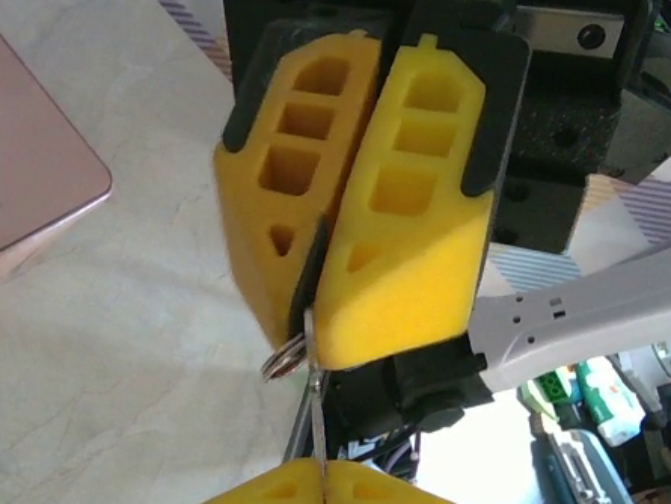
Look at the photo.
More than 7 in between the camera and the surface at column 483, row 153?
No
Estimate how far from the lens the surface at column 50, row 11 is. I need it in inches. No need to be exact.
19
How far is it from the surface at column 330, row 344 over to the surface at column 202, row 352 (inches)? No need to be exact.
14
Looking at this photo, what's the depth of the surface at column 584, row 317 (inches)? No need to be exact.
16
